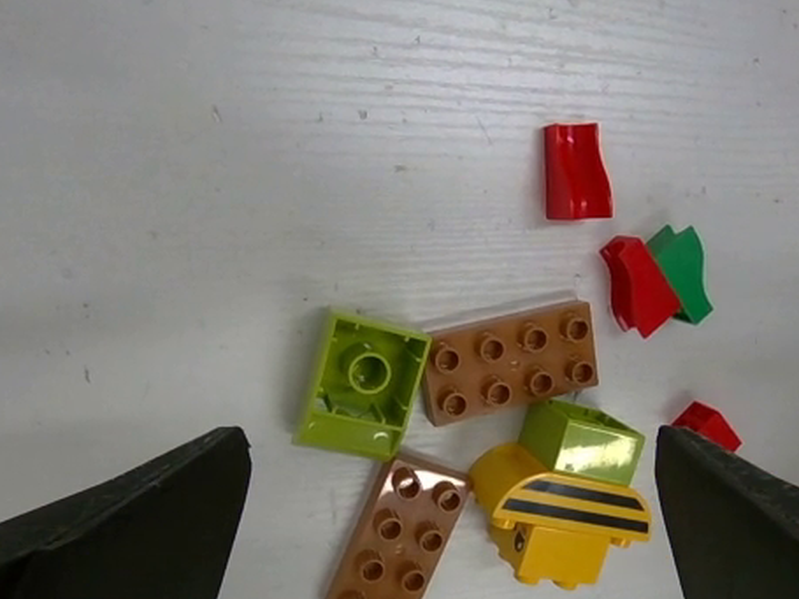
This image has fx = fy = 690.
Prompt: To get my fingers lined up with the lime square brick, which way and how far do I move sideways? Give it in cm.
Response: Left 2.8 cm

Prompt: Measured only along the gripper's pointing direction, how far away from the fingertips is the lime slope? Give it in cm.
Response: 4.5 cm

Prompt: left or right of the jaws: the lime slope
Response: Right

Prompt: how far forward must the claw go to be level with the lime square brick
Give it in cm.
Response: 5.1 cm

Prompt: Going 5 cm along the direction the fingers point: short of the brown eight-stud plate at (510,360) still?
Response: Yes

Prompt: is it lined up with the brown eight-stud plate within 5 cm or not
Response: No

